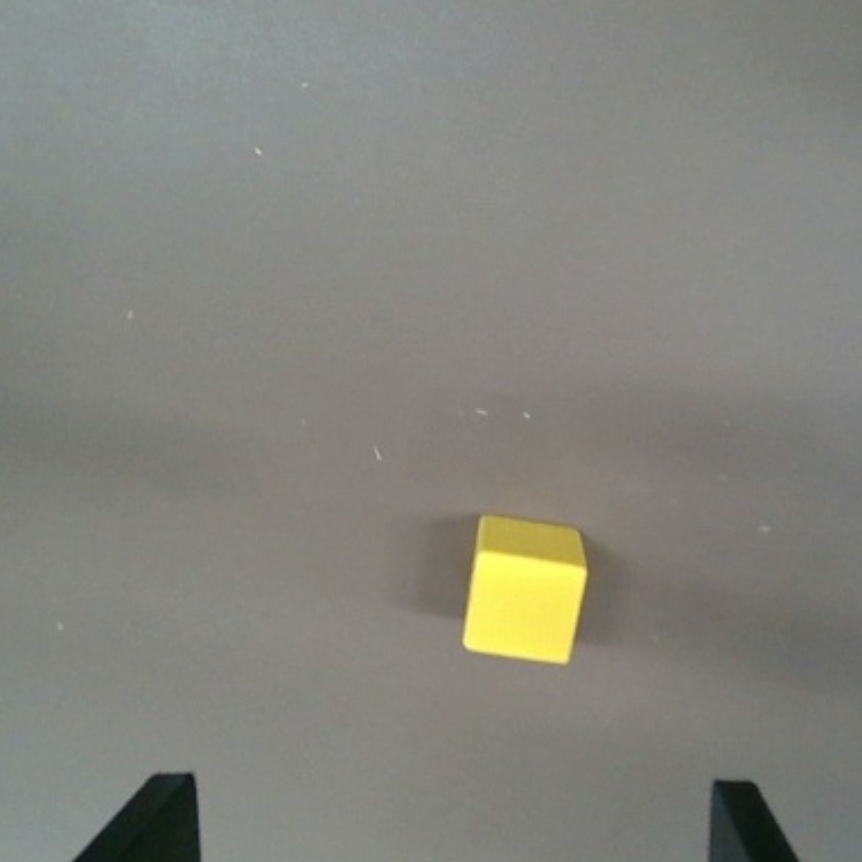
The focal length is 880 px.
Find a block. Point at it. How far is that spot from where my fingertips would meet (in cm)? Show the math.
Where the fingertips would meet: at (462, 802), depth ≈ 16.4 cm
Block: at (526, 587), depth ≈ 39.3 cm
Forward = object depth - fingertip depth = 39.3 - 16.4 = 22.9 cm
Right of the fingertips ≈ 1.4 cm
Down from the fingertips ≈ -1.3 cm
Straight-line distance = sqrt(forward^2 + right^2 + down^2) = sqrt(22.9^2 + 1.4^2 + (-1.3)^2) = 23.0 cm
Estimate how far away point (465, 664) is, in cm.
46.0
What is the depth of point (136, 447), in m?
0.420
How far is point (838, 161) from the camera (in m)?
0.379
